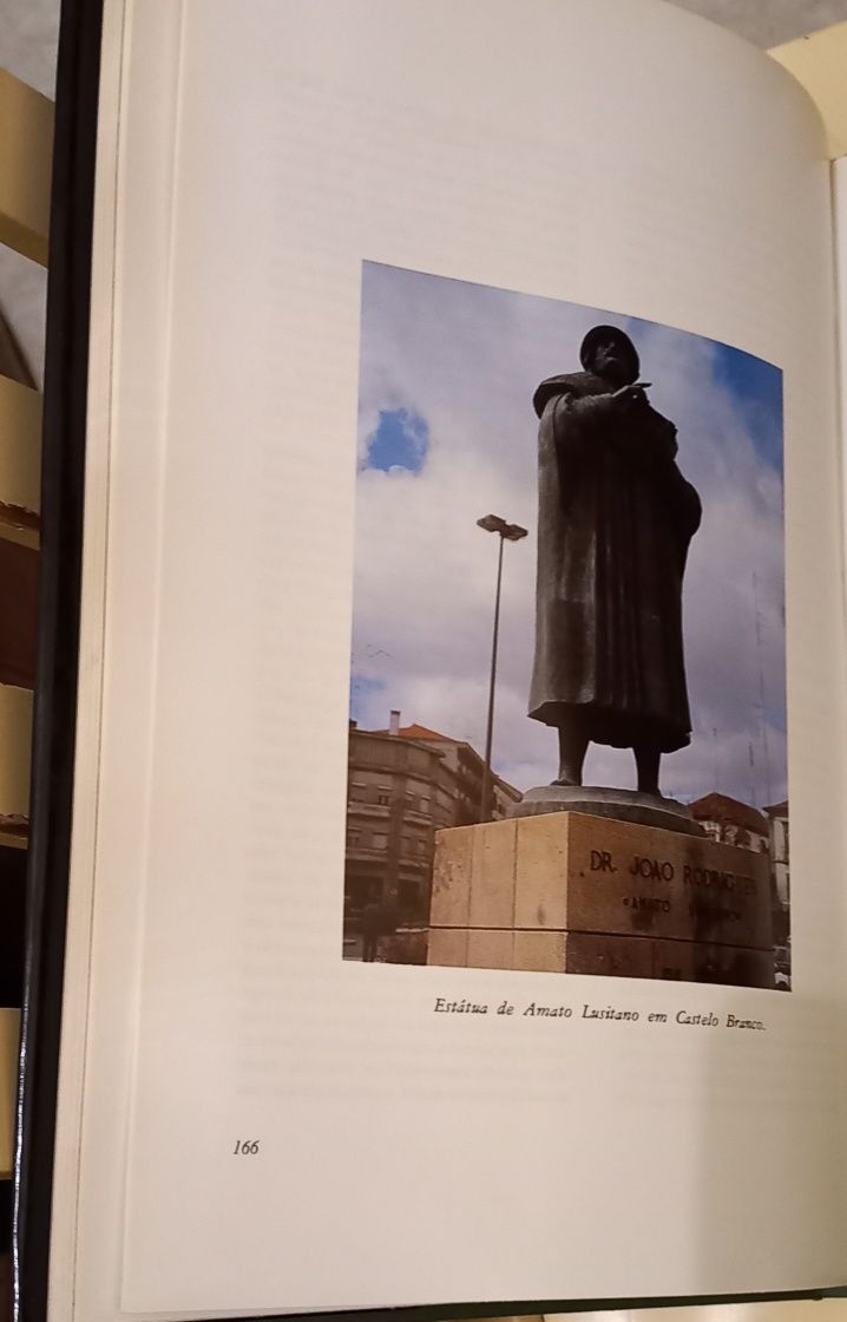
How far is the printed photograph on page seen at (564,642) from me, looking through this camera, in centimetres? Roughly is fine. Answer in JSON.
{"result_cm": 46}
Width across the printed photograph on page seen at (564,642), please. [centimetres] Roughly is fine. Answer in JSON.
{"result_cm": 10}
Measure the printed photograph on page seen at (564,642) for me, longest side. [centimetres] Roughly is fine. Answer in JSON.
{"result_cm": 15}
